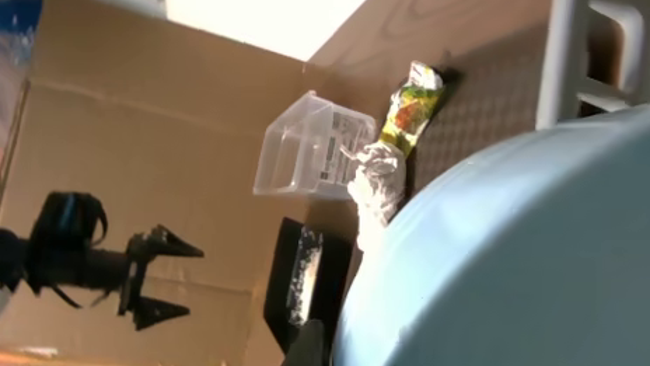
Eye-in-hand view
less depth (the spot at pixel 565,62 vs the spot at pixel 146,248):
the spot at pixel 565,62
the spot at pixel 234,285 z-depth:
114 cm
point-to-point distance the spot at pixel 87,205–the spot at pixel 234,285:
56 cm
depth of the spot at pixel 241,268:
115 cm
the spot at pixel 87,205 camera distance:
64 cm
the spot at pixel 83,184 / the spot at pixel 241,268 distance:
42 cm
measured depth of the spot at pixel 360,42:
76 cm
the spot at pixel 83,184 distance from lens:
105 cm
